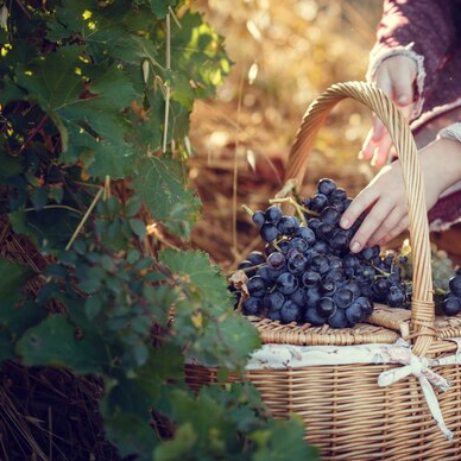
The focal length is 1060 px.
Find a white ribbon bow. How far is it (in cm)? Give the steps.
Location: (423, 378)
Endpoints: (393, 348), (453, 436)
Apparent size = √((453 − 393)² + (436 − 348)²) = 107 px
Actual size ≈ 11.2 cm
Distance from the camera = focal length × actual size / apparent size = 1060 × 11.2 / 107 = 111.0 cm
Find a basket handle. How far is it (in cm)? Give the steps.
Location: (409, 184)
Endpoints: (335, 84), (435, 334)
Apparent size = √((435 − 335)² + (334 − 84)²) = 269 px
Actual size ≈ 29.1 cm
Distance from the camera = focal length × actual size / apparent size = 1060 × 29.1 / 269 = 114.7 cm
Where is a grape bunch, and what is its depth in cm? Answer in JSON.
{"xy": [336, 271], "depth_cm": 119.5}
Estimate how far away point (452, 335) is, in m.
1.162
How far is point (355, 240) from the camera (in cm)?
121.8
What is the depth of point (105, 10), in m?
1.186
